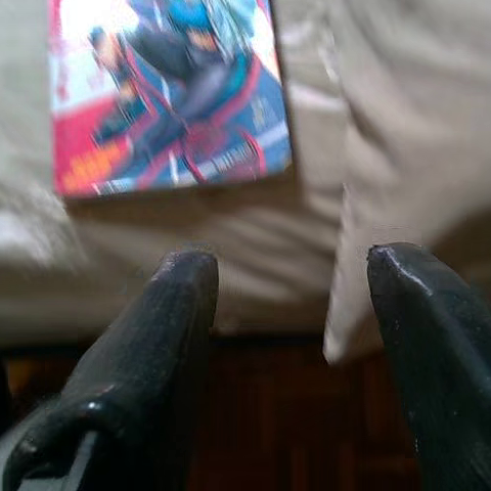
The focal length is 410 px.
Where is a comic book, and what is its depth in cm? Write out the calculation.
Location: (168, 96)
Opposite edges: (51, 99), (281, 89)
Span in pixels = √((281 - 51)² + (99 - 89)²) = 230 px
Actual span ≈ 15.4 cm
Distance from the camera = focal length × actual span / span in pixels = 410 × 15.4 / 230 = 27.5 cm
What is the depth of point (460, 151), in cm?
19.1
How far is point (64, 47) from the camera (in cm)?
27.6
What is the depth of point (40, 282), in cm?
28.4
